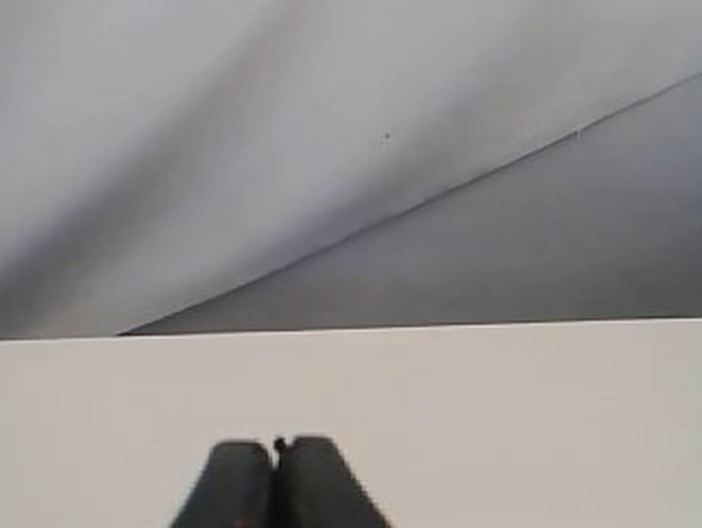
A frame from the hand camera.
The estimated depth of the spot at (225,489) from the camera is 10.1 cm.
The camera sees the spot at (114,426) at a depth of 58.7 cm.
From the camera's viewpoint, the farther of the spot at (657,437) and the spot at (277,103) is the spot at (277,103).
